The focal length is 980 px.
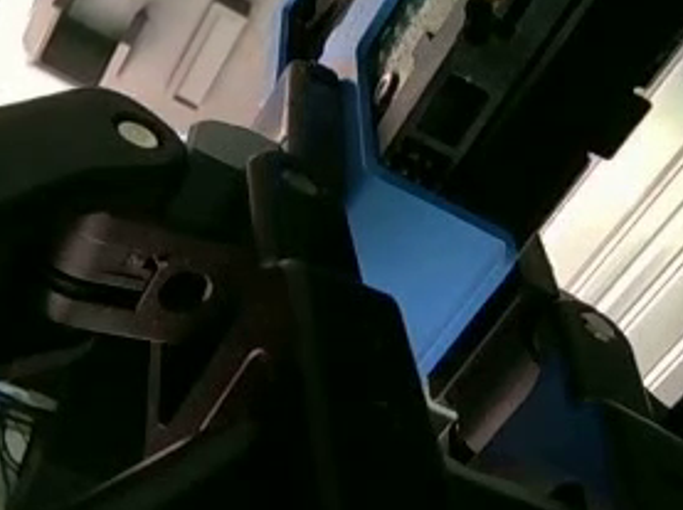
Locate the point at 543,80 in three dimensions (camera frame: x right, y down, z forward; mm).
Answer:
(27, -23, 129)

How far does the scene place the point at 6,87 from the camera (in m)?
0.484

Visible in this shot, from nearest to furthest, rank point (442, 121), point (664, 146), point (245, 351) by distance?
point (245, 351) → point (442, 121) → point (664, 146)

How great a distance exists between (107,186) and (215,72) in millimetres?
368

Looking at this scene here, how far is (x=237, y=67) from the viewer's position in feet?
1.521

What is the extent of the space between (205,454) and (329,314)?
19 millimetres

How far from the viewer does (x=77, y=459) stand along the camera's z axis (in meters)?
1.251

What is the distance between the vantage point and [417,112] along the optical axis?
0.134 meters

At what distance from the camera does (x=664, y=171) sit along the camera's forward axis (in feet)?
1.675

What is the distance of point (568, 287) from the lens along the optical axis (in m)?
0.549

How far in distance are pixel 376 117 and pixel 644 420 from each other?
2.38 inches

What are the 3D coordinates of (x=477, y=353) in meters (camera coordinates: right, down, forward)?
(0.019, 0.014, 0.138)

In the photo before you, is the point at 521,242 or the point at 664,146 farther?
the point at 664,146

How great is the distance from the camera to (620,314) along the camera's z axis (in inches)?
22.00

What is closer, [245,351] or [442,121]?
[245,351]

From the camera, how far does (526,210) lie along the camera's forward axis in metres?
0.138

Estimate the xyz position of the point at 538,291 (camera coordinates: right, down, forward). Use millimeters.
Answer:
(27, 5, 135)

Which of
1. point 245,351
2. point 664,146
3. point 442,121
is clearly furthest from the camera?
point 664,146

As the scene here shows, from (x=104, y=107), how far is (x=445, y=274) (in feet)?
0.175

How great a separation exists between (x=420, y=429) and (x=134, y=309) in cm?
4.4

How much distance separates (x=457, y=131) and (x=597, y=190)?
40.1 centimetres

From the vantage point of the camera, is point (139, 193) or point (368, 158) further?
point (368, 158)

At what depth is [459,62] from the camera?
130 mm
